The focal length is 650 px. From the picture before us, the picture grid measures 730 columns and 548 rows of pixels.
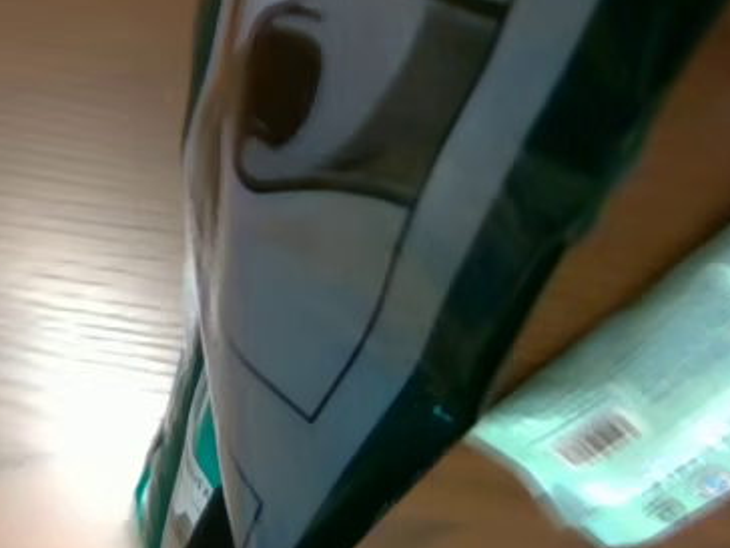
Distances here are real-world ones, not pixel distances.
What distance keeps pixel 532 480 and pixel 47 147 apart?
202mm

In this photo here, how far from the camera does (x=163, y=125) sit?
0.189 metres

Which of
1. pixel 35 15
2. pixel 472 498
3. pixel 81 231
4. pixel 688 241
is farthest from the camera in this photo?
pixel 472 498

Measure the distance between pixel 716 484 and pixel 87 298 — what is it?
0.759 ft

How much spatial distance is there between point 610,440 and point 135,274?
17.1 cm

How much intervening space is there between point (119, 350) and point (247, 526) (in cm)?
15.8

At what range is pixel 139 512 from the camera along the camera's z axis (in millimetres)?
232

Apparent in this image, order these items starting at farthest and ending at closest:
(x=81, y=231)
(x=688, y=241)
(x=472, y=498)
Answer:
(x=472, y=498), (x=688, y=241), (x=81, y=231)

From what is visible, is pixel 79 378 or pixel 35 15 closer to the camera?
pixel 35 15

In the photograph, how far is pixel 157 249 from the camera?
7.90 inches

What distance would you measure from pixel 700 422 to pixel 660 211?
7.4 centimetres

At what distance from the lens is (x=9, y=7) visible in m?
0.172

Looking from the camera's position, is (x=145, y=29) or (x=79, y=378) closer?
(x=145, y=29)

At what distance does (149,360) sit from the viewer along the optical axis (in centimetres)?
21.2

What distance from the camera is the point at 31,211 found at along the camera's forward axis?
0.625 ft

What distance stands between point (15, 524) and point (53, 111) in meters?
0.157

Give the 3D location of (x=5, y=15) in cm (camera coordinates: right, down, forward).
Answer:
(-10.2, -7.4, 17.2)

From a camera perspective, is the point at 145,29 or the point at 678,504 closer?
the point at 145,29

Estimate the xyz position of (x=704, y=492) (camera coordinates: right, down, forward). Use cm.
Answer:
(12.0, 7.9, 25.5)

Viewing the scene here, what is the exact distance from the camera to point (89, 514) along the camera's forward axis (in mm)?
229

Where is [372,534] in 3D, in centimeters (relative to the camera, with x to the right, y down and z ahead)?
(0.2, 10.0, 24.9)

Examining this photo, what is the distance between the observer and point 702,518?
26.6 centimetres

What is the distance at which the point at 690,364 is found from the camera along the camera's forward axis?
0.754 feet
